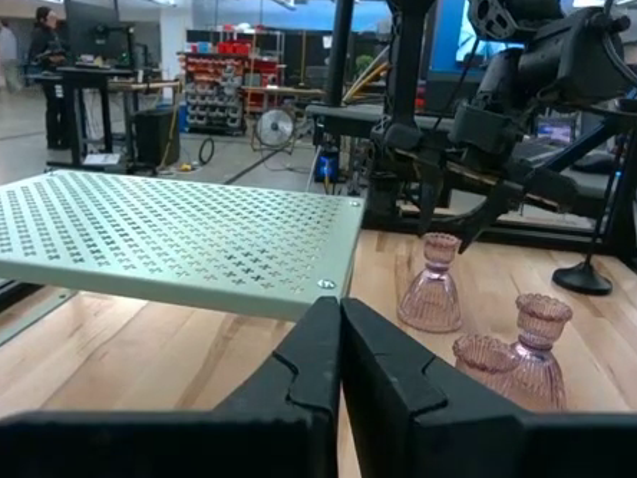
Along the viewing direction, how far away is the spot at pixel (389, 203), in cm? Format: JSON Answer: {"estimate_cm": 75.5}
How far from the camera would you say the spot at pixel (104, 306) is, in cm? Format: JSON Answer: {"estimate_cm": 48.4}
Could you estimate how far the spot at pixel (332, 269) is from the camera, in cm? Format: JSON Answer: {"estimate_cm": 25.7}
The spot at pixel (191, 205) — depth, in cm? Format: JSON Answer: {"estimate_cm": 35.2}
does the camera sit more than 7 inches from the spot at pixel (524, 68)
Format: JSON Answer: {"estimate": true}
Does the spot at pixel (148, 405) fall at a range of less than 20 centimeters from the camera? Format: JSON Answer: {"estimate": false}
